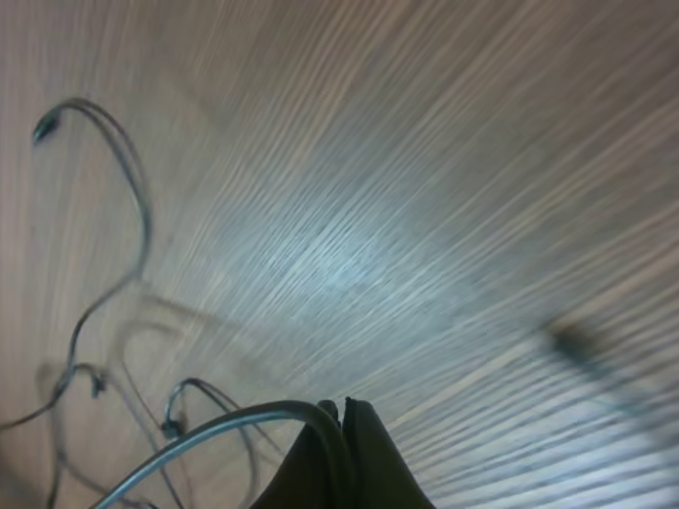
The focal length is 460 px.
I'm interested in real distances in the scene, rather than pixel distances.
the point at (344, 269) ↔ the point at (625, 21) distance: 14.3 cm.
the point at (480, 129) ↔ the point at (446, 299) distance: 7.2 cm.
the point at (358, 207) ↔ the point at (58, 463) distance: 72.9 cm.
